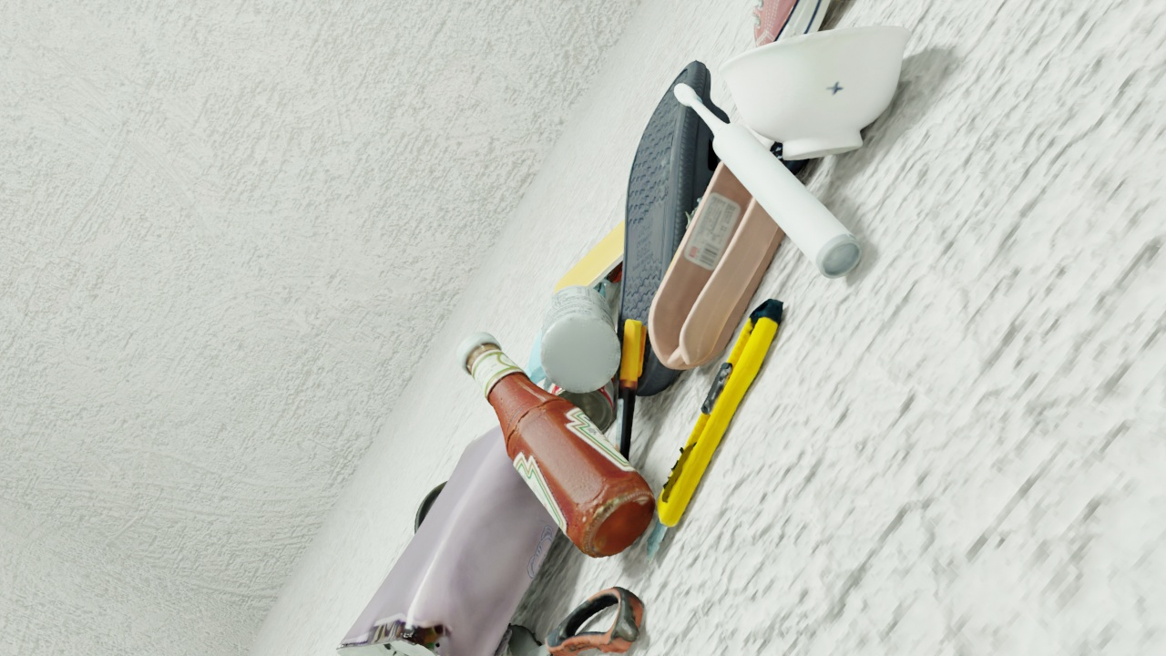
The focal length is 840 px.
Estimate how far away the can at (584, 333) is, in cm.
65.5
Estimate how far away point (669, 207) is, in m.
0.620
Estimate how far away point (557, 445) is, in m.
0.543
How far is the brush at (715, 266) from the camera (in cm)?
56.2
